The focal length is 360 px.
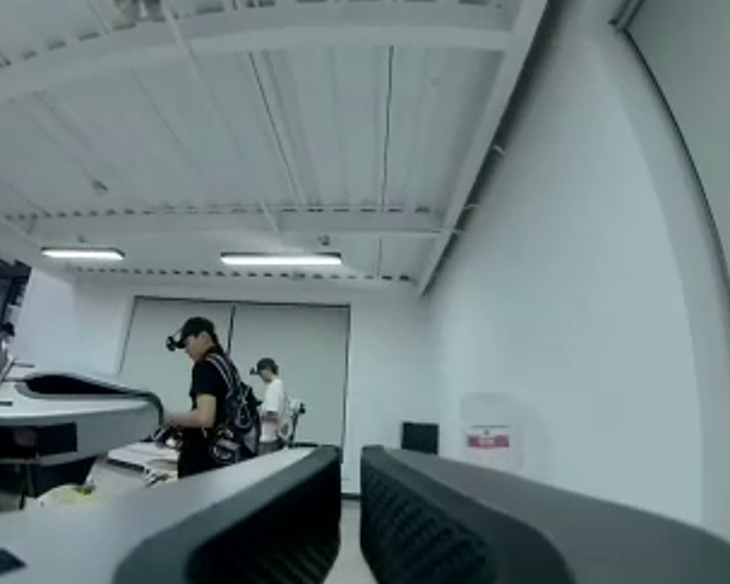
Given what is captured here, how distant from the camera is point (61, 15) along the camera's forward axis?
1240mm

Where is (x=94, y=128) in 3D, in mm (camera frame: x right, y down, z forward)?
(-1946, -1168, 2109)

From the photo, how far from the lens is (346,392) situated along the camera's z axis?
401.9cm

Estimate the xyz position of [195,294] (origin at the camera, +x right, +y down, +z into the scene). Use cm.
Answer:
(-209.6, 4.2, 426.5)

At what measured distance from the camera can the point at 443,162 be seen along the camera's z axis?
8.226ft

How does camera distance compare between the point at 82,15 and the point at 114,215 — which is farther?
the point at 114,215

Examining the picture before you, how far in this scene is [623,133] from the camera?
3.150 feet

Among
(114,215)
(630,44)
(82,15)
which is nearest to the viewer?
(630,44)

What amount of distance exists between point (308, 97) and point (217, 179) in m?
1.231

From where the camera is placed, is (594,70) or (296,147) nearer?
(594,70)

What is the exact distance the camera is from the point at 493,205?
232.5cm

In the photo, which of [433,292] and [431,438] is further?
[433,292]

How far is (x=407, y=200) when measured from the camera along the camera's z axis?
3039mm

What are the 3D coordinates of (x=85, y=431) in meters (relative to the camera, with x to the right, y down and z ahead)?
(-0.167, 0.086, 0.179)

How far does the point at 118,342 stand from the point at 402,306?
352.6 centimetres

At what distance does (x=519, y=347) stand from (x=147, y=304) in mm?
4311

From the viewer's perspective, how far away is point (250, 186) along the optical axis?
281.2 cm

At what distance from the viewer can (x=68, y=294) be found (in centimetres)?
415.1

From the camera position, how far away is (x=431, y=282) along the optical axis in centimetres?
425.3

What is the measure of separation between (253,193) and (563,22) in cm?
249.1

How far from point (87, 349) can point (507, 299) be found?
4830mm

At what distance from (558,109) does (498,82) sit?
0.347 m

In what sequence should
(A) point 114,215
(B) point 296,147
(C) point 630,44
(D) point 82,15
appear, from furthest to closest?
(A) point 114,215 > (B) point 296,147 > (D) point 82,15 > (C) point 630,44
